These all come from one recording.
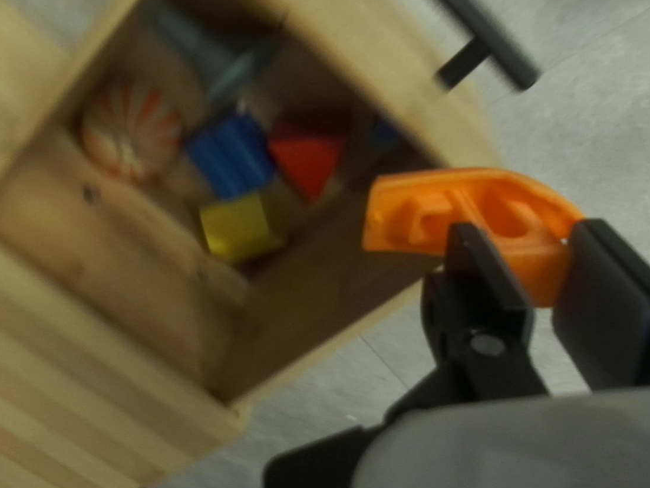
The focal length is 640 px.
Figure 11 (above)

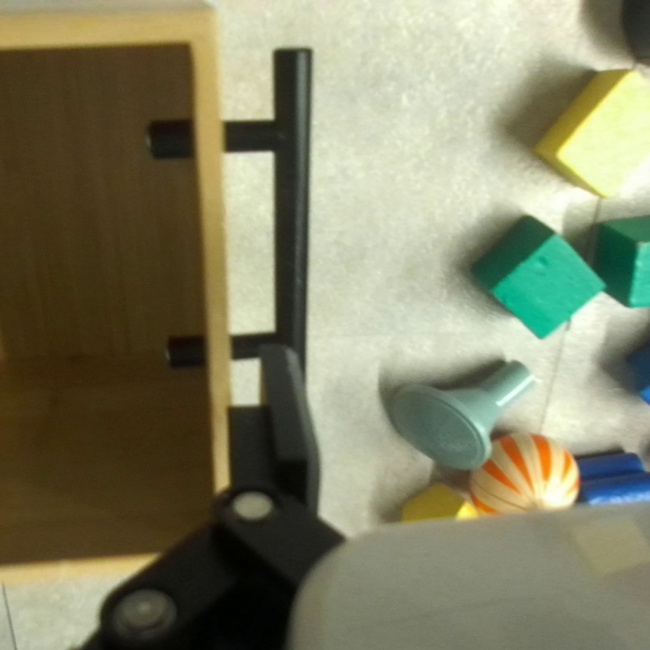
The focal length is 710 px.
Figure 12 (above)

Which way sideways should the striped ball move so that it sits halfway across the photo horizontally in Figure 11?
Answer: right
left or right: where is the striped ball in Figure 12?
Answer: right
